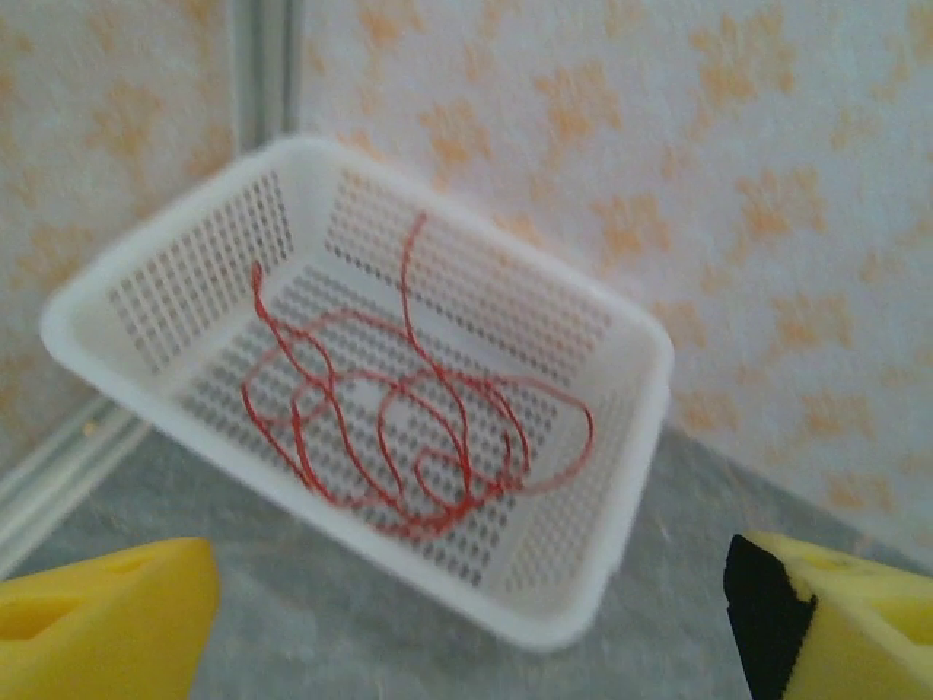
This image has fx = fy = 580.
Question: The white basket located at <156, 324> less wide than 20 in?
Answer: Yes

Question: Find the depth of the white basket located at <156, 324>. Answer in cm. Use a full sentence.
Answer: The distance between the lens and the white basket located at <156, 324> is 38.7 cm.

